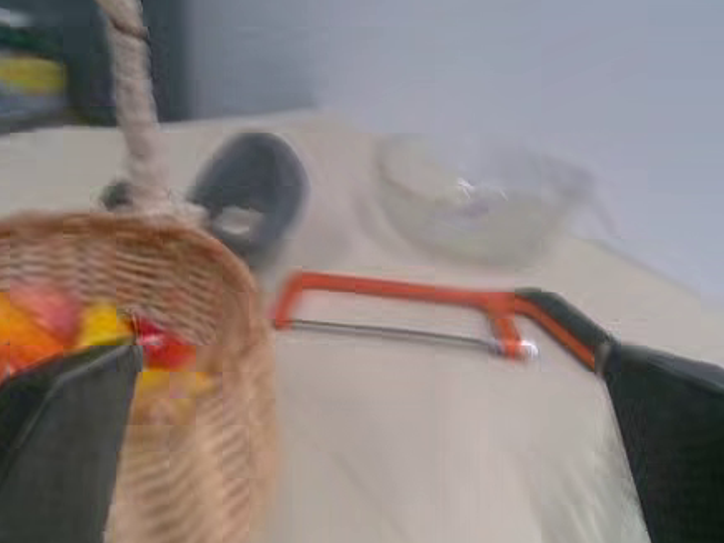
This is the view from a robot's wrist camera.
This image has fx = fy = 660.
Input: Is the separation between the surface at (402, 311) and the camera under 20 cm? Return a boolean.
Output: false
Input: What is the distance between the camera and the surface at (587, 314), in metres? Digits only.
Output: 0.533
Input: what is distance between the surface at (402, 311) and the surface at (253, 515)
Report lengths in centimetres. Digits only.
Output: 25.3
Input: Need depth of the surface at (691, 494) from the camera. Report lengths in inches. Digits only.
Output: 3.0
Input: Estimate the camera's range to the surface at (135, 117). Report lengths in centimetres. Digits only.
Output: 31.1
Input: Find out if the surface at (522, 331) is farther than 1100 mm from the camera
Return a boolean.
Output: false
